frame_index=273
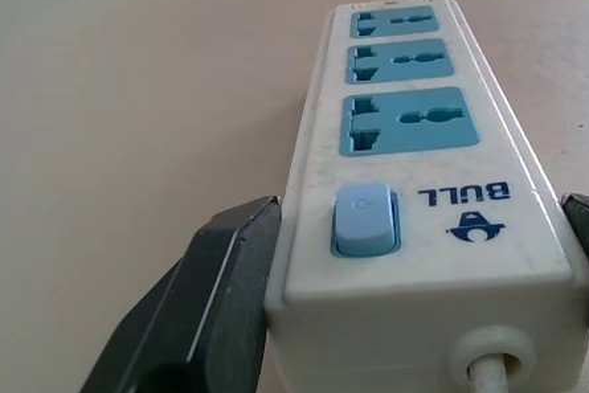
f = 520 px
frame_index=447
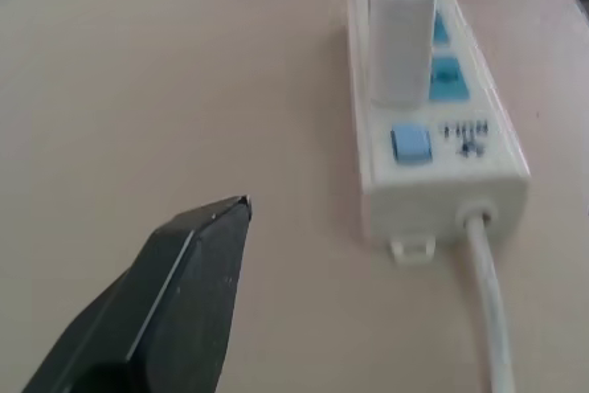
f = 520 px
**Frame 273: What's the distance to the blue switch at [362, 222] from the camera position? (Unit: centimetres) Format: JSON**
{"answer_cm": 9.5}

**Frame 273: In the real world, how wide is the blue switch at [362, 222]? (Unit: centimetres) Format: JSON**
{"answer_cm": 1.2}

